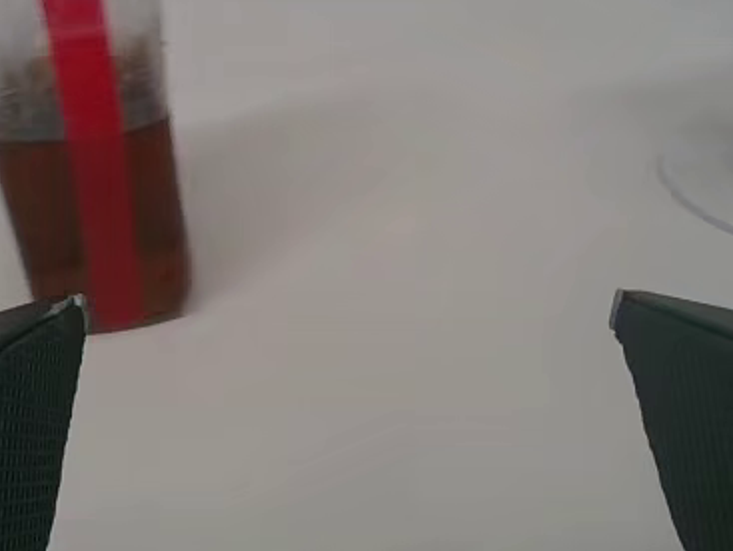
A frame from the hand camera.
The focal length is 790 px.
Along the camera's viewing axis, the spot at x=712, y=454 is 8.5 centimetres out.
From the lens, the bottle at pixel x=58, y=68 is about 16.0 centimetres away.
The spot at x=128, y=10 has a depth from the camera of 16.0 centimetres.
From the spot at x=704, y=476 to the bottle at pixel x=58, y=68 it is 14.1 centimetres.
